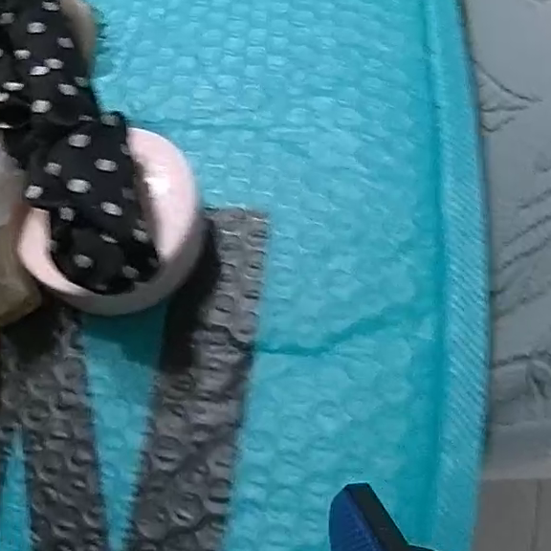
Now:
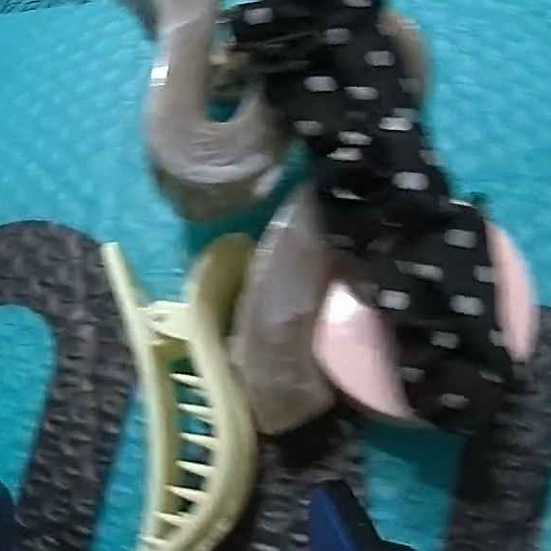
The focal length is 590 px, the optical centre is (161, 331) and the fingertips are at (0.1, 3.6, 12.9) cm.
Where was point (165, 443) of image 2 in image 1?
out of view
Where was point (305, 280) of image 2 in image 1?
[4, 201]
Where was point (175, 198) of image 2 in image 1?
out of view
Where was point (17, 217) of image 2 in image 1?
out of view
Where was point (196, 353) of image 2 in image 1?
out of view
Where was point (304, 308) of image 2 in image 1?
[2, 221]
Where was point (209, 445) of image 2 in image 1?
out of view
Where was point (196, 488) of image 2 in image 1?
out of view
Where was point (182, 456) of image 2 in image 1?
out of view
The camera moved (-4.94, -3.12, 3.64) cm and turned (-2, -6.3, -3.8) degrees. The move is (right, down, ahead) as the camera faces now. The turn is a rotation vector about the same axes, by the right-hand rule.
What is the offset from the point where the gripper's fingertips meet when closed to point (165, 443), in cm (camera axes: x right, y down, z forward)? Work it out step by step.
Same point in image 1: out of view, so can't triangulate
Depth ≈ 12.2 cm
Right of the camera = (x - centre x) * depth / focal length = (165 - 161) * 12.2 / 590 = 0.1 cm
Down from the camera = (y - centre y) * depth / focal length = (443 - 331) * 12.2 / 590 = 2.3 cm
From the fingertips = (right, down, depth) - fingertips = (0.1, 2.3, 12.2) - (0.1, 3.6, 12.9) = (0.0, -1.3, -0.7) cm
Between the fingers? maybe
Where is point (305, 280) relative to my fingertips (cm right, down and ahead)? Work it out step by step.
Same point in image 1: (4, 201)
Lens distortion: small
Without the rotation = (4, 201) rotated by (2, 6.3, 3.8) degrees = (80, 174)
Parallax in x = 80 - 305 = -225 px
Pixels from centre = 80 - 161 = -81 px
Depth = (focal length * move right - pixels from centre * move ahead) / parallax = (590 * (-4.94) - (-81) * 3.64) / (-225) = (-2914.6 - (-294.84)) / (-225) = -2619.76 / (-225) = 11.6 cm
Right of the camera = (x - centre x) * depth / focal length = (305 - 161) * 11.6 / 590 = 2.8 cm
Down from the camera = (y - centre y) * depth / focal length = (280 - 331) * 11.6 / 590 = -1.0 cm
From the fingertips = (right, down, depth) - fingertips = (2.8, -1.0, 11.6) - (0.1, 3.6, 12.9) = (2.7, -4.6, -1.3) cm
Between the fingers? no
